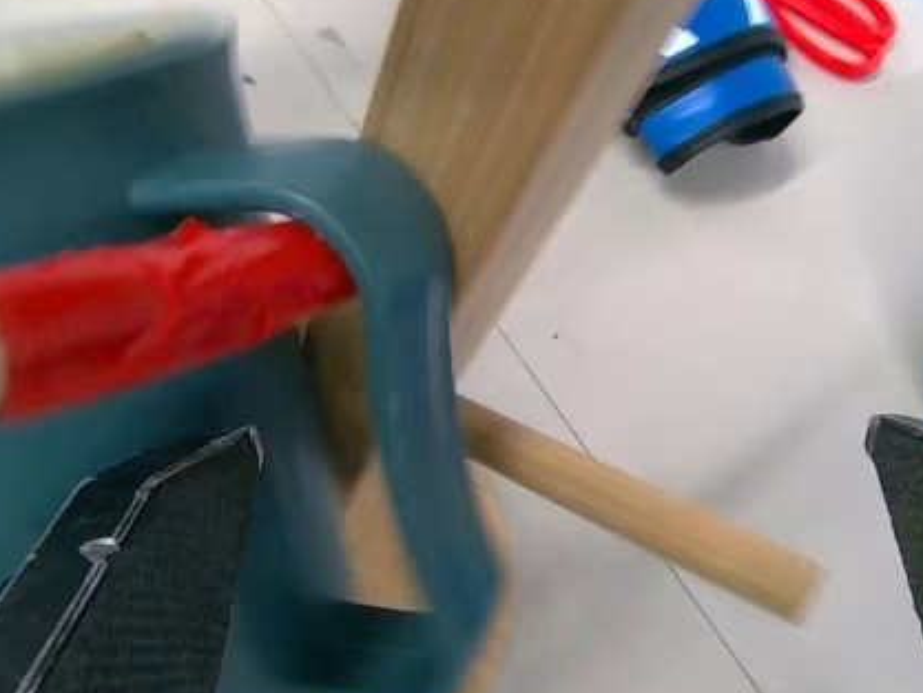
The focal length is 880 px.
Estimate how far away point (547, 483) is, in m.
0.137
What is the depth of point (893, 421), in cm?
9.7
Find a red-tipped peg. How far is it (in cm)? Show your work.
Location: (180, 300)
Endpoints: (67, 253), (104, 394)
Size in pixels = sqrt((104 - 67)^2 + (394 - 253)^2) = 146 px
Physical size: about 1.2 cm
Distance = focal length * physical size / size in pixels = 880 * 1.2 / 146 = 7.2 cm
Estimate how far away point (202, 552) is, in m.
0.083
